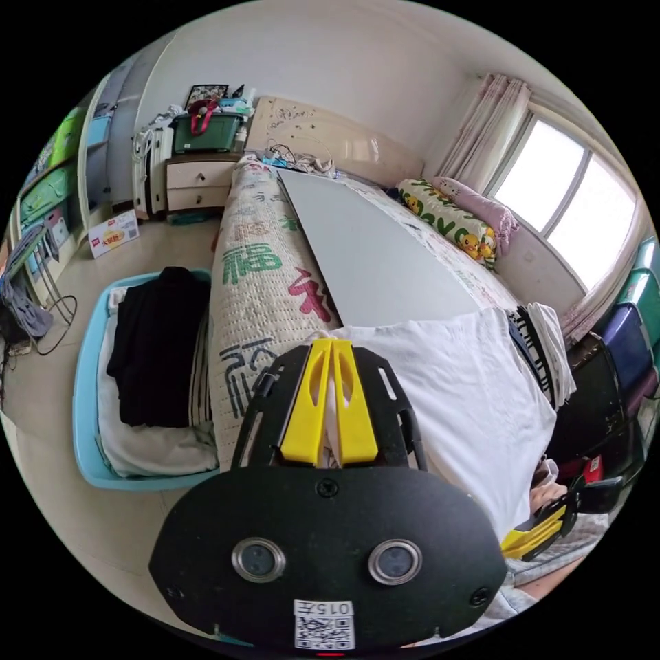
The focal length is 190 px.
Input: distance from camera to the spot at (408,344)?
Output: around 32.0 centimeters
Input: distance from camera to the spot at (207,427)?
Output: around 44.7 centimeters
Input: distance from camera to the spot at (328,314)?
Output: around 32.9 centimeters
Input: distance from camera to the spot at (214,311)?
Output: around 30.0 centimeters
Input: distance from camera to the spot at (224,195)?
Output: around 140.7 centimeters
Input: distance from camera to the spot at (435,359)?
Output: around 32.2 centimeters
Input: How far away does the spot at (471,293) sit from the point where this was shot?
Output: around 70.4 centimeters
